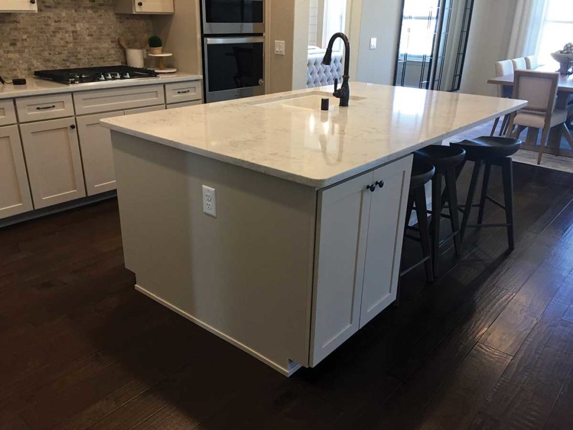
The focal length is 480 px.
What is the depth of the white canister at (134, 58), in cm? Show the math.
Edges: (134, 48), (134, 67)
True span ≈ 16.2 cm
Apparent span = 67 - 48 = 19 px
Distance from the camera = focal length · true span / apparent span = 480 · 16.2 / 19 = 409.3 cm
